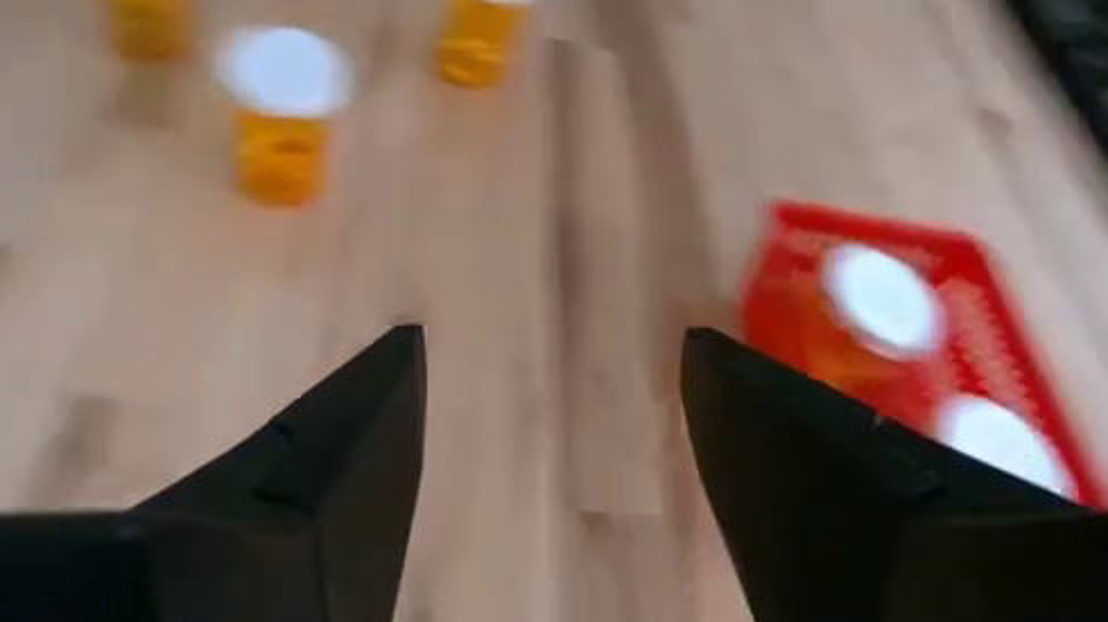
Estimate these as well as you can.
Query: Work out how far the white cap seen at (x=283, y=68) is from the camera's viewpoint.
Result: About 0.286 metres.
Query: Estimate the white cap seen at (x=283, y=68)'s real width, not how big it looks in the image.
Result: About 0.050 metres.
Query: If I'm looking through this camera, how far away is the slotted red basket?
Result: About 0.314 metres.
